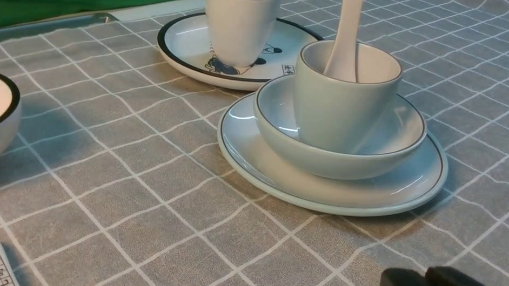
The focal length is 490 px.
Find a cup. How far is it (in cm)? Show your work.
Location: (243, 1)
Endpoints: (208, 24), (274, 24)
Size in pixels = 274 - 208 = 66 px
Real size ≈ 6.6 cm
Distance = focal length × real size / size in pixels = 490 × 6.6 / 66 = 49.0 cm
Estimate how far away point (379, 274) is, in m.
0.308
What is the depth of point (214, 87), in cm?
48.7
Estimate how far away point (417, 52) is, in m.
0.613
